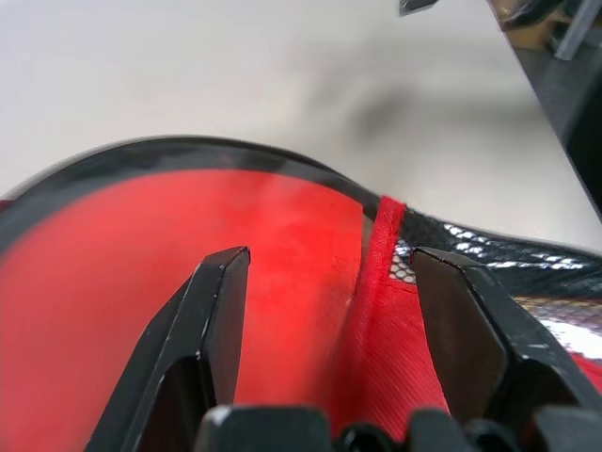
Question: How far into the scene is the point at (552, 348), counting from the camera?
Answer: 6.1 centimetres

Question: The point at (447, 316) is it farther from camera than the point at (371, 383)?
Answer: no

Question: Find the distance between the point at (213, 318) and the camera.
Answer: 6.7 centimetres

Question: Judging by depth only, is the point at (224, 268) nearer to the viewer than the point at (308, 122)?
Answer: yes

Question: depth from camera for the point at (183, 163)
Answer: 17.5 centimetres

